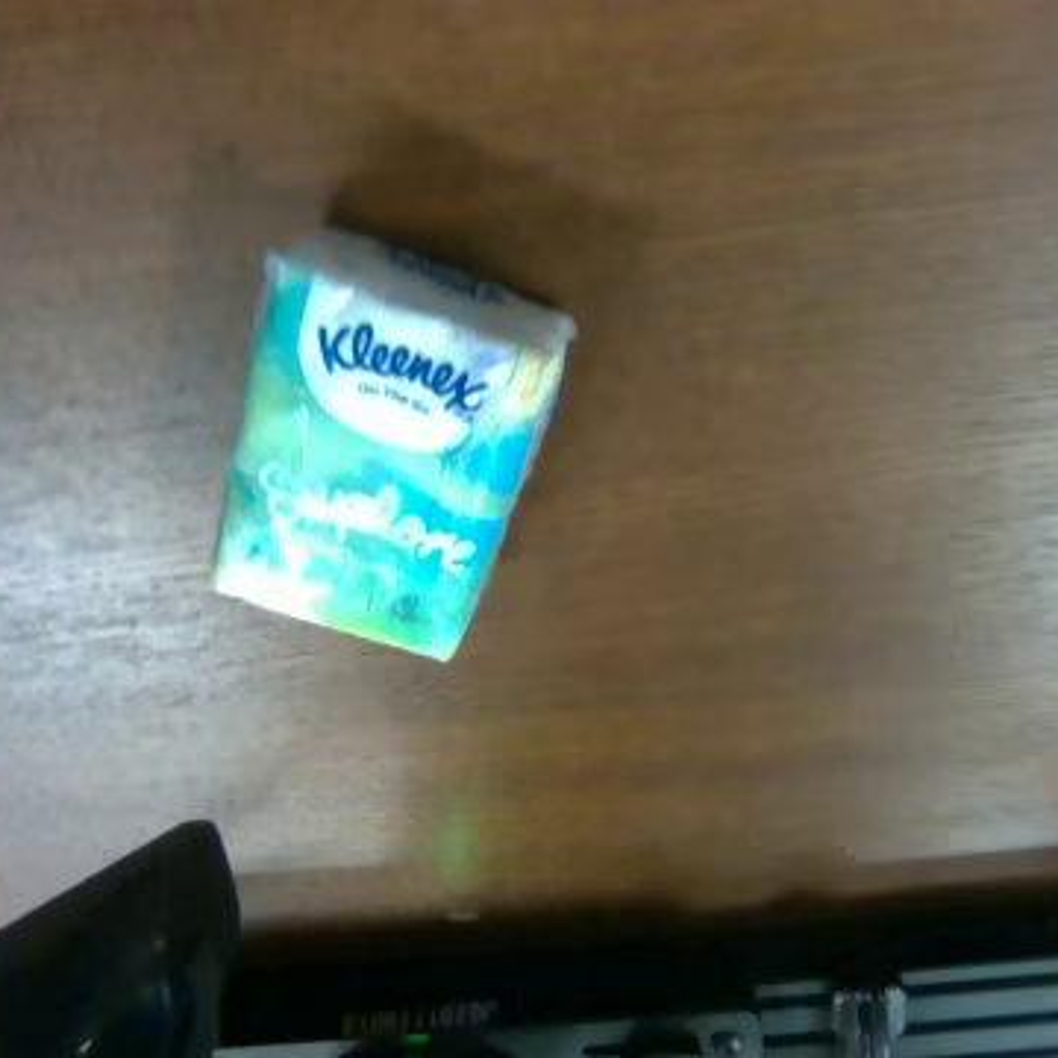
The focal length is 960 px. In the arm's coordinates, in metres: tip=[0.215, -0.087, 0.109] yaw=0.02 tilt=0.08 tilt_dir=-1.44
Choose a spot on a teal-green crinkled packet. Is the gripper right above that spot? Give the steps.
Teal-green crinkled packet: at (409, 357)
Where the gripper would land: (662, 391)
Error right in the image: about -0.042 m
Error up in the image: about 0.021 m
Image right, in the arm's axes = (cos(yaw), sin(yaw)) = (cos(0.02), sin(0.02)) = (1.000, 0.020)
Image up, in the arm's axes = (-sin(yaw), cos(yaw)) = (-0.020, 1.000)
Move = error right * image right + error up * image up = -0.042 * (1.000, 0.020) + 0.021 * (-0.020, 1.000) = (-0.042, 0.020) m
New position = tip + move = (0.215, -0.087) + (-0.042, 0.020) = (0.173, -0.067) m
Distance to move = sqrt((-0.042)^2 + 0.020^2) = 0.047 m
Lined up (within 0.02 m)? 0.047 >= 0.02, so no
